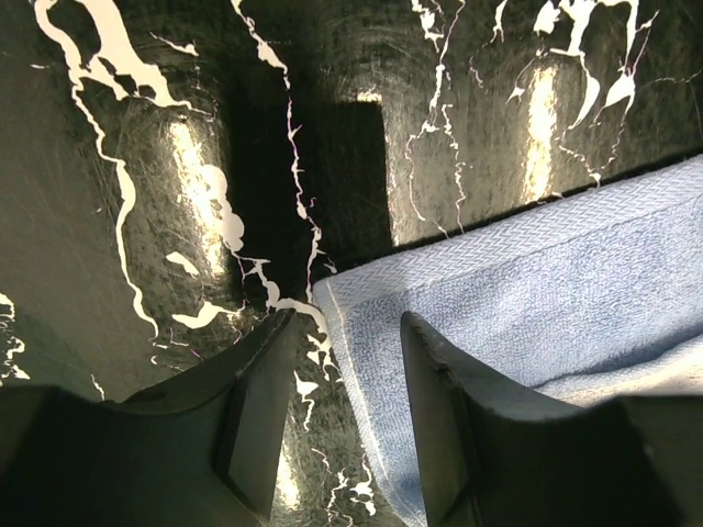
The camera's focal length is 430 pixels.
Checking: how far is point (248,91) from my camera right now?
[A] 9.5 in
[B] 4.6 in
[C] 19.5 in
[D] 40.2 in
B

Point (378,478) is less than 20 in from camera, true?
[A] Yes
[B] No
A

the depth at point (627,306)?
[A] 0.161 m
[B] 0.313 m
A

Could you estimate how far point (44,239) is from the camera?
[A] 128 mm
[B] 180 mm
A

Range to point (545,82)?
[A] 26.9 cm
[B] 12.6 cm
B

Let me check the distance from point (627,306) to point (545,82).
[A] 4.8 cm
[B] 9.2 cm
B

